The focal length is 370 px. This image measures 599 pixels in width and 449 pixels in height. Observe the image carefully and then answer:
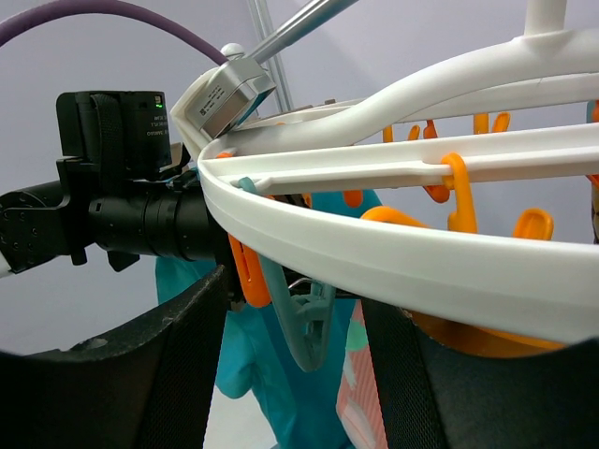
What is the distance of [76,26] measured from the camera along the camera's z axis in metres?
0.691

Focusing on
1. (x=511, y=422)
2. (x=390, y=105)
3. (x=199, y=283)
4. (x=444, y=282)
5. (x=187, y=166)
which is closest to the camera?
(x=511, y=422)

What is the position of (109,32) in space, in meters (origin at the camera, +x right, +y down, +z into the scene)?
(-0.376, -0.387, 0.724)

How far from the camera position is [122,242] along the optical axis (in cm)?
26.3

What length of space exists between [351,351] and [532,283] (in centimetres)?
23.4

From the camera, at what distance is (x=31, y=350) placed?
707mm

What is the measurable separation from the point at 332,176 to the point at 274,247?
37mm

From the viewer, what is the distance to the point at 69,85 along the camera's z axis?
27.28 inches

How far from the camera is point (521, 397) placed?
49mm

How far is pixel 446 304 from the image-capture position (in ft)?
0.254

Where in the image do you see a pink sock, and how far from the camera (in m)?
(348, 412), 0.317 m

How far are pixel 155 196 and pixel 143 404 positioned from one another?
8.15 inches

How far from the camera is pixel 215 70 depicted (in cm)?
19.6

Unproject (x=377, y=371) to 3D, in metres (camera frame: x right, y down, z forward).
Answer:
(0.027, 0.049, 0.121)

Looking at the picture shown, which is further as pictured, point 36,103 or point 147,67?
point 147,67

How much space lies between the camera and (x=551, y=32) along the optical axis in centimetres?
15.3

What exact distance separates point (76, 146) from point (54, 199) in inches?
1.82

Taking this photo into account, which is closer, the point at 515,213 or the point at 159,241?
the point at 159,241
